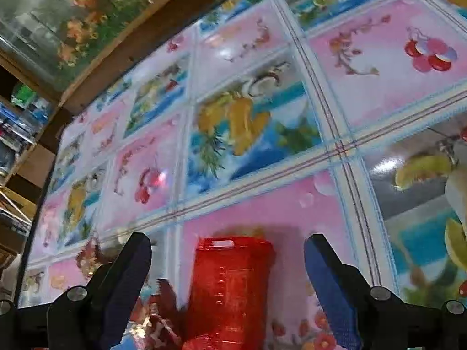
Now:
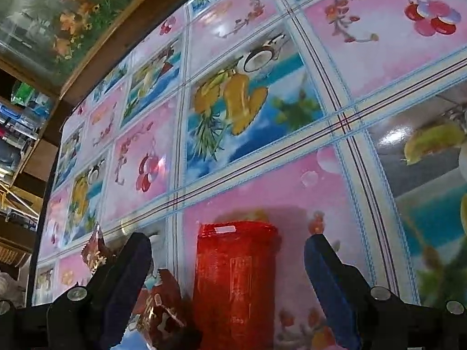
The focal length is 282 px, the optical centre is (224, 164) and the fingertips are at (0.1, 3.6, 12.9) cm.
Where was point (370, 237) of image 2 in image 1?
[360, 255]
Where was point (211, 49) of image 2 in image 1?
[218, 71]
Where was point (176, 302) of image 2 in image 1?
[172, 311]
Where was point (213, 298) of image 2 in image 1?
[208, 308]
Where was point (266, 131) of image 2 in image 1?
[267, 154]
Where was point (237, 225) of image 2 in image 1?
[234, 240]
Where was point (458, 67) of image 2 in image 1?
[451, 102]
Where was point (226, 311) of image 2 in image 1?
[220, 321]
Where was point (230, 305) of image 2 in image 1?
[225, 315]
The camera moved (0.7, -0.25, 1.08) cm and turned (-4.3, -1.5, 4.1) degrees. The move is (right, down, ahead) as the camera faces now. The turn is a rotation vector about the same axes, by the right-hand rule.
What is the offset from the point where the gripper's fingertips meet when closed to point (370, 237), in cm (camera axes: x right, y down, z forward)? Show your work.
Same point in image 1: (360, 255)
Lens distortion: too large to triangulate
Depth by eye ≈ 12.4 cm
Right of the camera ≈ 7.2 cm
Down from the camera ≈ 3.6 cm
Offset = (right, down, depth) − fingertips = (7.2, 3.6, 12.4) − (0.1, 3.6, 12.9) = (7.1, 0.0, -0.5) cm
Would closing now pinch that exact spot? no
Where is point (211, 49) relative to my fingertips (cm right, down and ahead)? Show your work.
Same point in image 1: (218, 71)
Lens distortion: small
Corrected for the turn = (218, 71) rotated by (4.3, 1.5, -4.1) degrees = (218, 47)
Shift in x = 218 − 211 = 7 px, too small to triangulate
Depth by eye ≈ 30.9 cm
Right of the camera ≈ -1.6 cm
Down from the camera ≈ -13.4 cm
Offset = (right, down, depth) − fingertips = (-1.6, -13.4, 30.9) − (0.1, 3.6, 12.9) = (-1.7, -17.0, 18.0) cm
Would closing now pinch that exact spot? no
